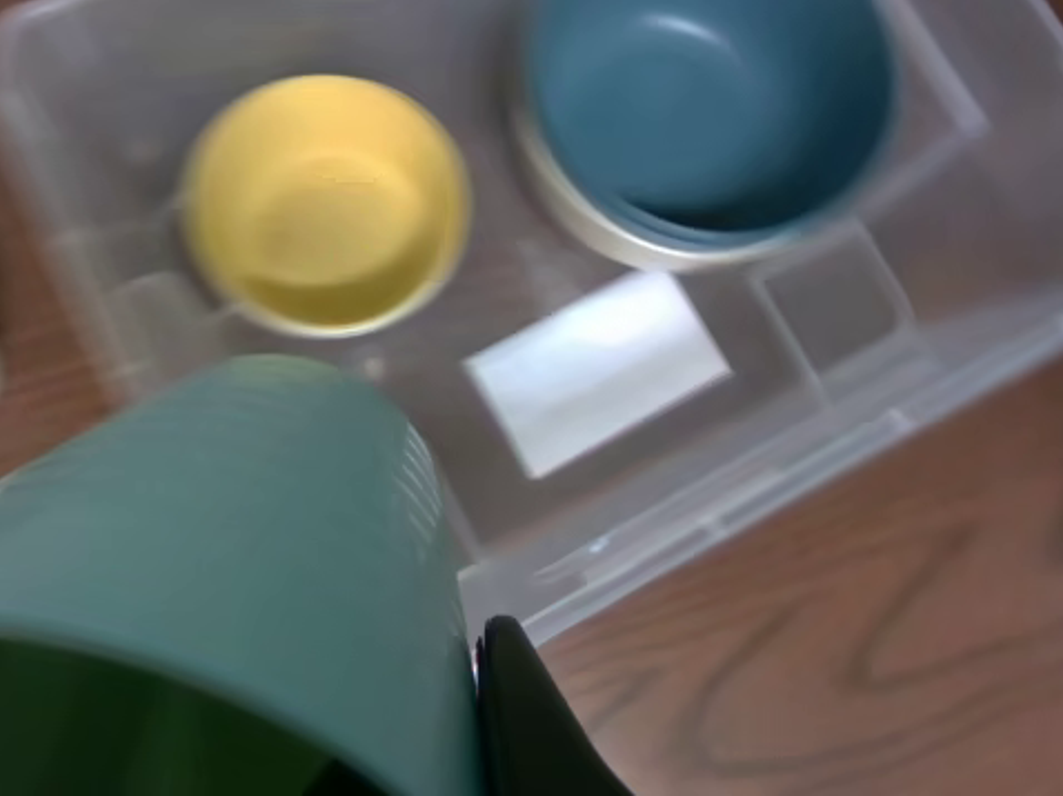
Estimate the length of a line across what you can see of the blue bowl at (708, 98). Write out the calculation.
Actual size ≈ 15.5 cm
Edges: (534, 124), (890, 124)
Size in the image = 890 − 534 = 356 px
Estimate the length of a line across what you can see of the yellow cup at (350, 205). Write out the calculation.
Actual size ≈ 12.5 cm
Edges: (187, 205), (468, 205)
Size in the image = 468 − 187 = 281 px
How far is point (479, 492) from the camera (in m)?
0.37
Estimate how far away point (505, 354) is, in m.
0.38
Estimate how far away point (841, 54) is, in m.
0.32
